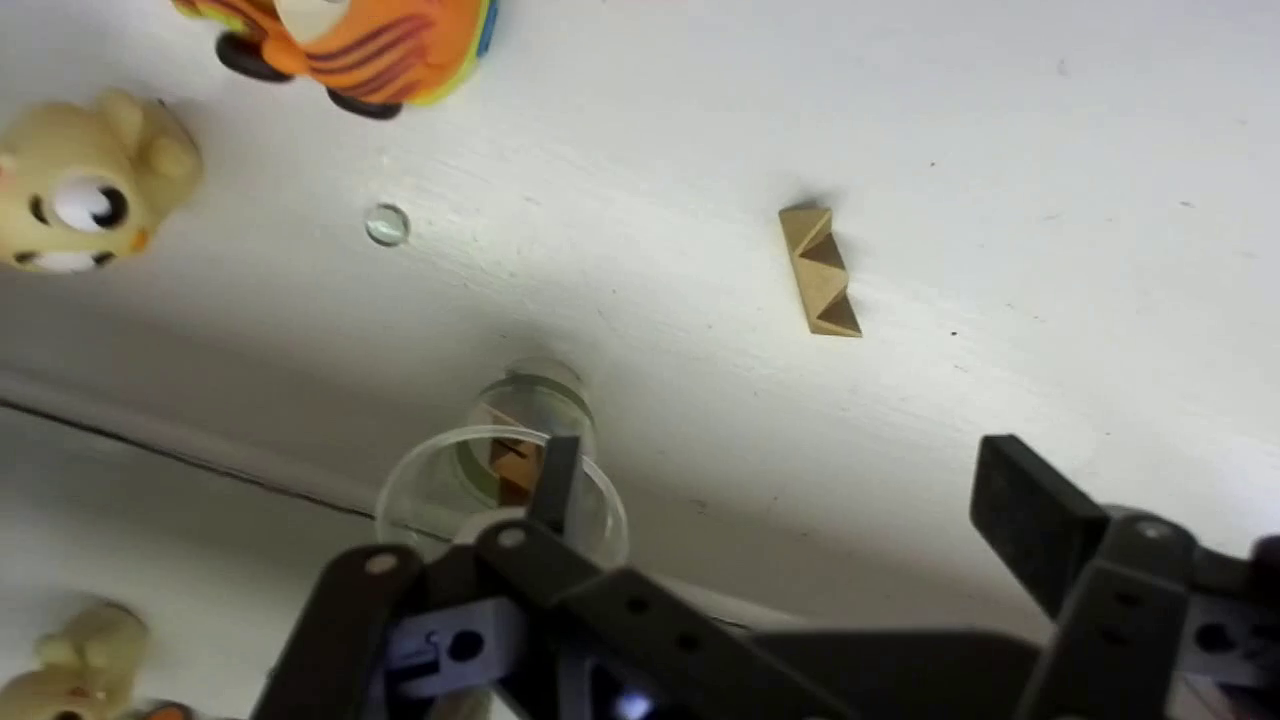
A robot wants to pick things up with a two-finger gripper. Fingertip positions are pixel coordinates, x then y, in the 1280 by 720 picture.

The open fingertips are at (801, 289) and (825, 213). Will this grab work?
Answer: No

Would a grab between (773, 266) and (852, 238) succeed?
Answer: Yes

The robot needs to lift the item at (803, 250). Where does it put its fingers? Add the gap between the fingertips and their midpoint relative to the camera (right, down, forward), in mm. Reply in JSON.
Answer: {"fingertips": [[773, 286], [863, 259]], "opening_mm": 43, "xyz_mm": [82, -43, 343]}

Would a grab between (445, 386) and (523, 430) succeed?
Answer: No

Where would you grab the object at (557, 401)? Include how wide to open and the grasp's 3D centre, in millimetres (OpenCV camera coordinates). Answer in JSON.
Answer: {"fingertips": [[479, 369], [489, 446]], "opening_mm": 36, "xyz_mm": [-63, 18, 293]}

